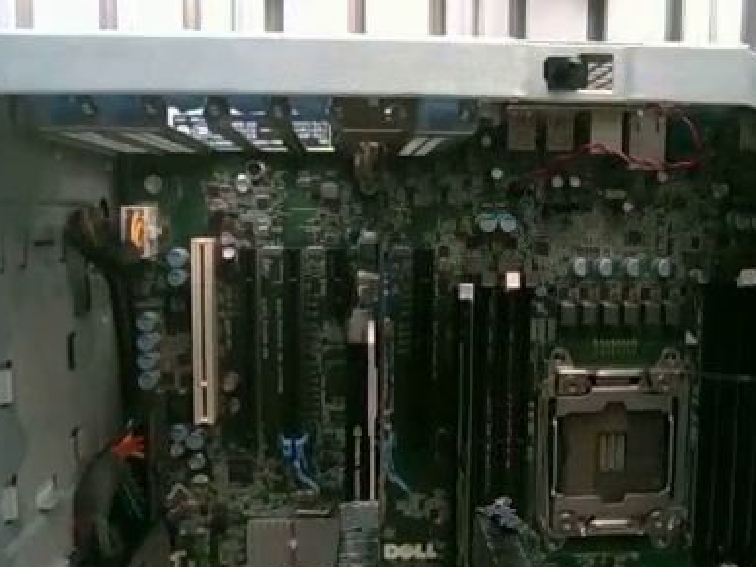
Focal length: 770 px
To bring the motherboard at [525, 314] to the horizontal middle of the image, push it to the left.
The answer for where the CPU socket is vertically in the image relative to the motherboard at [525, 314] is down.
To reach the horizontal middle of the picture, the CPU socket must slide left.
